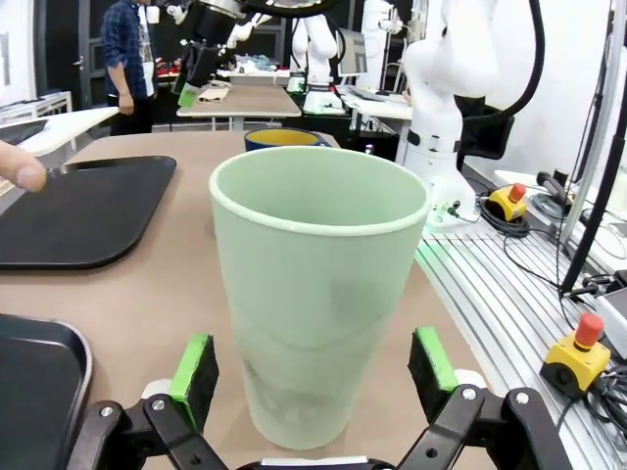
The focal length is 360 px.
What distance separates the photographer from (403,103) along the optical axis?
216.6cm

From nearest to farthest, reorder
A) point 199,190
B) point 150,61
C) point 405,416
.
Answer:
point 405,416 → point 199,190 → point 150,61

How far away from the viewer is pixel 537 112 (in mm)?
2288

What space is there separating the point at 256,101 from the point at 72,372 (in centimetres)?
186.8

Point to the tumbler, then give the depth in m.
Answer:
(319, 293), 0.113 m

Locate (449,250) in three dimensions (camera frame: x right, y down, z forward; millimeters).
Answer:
(277, 17, 685)

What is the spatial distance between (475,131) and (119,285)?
2.487 meters

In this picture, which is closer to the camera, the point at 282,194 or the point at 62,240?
the point at 282,194

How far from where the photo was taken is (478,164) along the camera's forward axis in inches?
125.48

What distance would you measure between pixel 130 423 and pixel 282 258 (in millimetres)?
70

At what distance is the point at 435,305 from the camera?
1.068 ft

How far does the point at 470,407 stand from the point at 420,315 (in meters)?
0.234

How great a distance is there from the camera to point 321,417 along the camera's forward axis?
0.168 metres

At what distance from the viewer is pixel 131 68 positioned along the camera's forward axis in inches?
71.11

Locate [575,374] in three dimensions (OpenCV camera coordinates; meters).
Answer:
(0.347, 0.175, 0.353)

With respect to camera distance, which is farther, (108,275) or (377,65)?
(377,65)

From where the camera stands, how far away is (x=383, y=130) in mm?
2677

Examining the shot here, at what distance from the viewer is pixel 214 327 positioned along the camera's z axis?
279 mm
